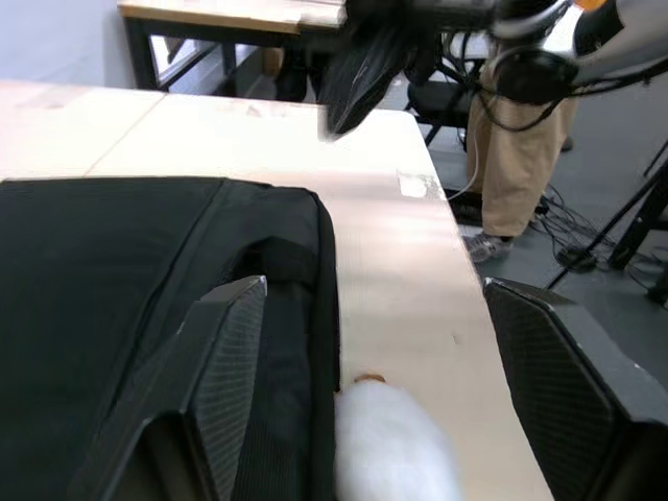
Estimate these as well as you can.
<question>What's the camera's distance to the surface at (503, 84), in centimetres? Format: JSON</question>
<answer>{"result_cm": 31.2}</answer>
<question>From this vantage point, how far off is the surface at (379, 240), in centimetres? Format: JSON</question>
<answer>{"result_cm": 33.5}</answer>
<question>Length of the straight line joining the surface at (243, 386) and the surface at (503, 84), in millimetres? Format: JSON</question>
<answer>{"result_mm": 315}</answer>
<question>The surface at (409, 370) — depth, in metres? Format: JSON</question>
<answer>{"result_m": 0.232}</answer>
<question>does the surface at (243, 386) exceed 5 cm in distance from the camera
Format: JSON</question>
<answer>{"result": true}</answer>
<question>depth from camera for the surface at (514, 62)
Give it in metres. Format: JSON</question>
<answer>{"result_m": 0.294}</answer>
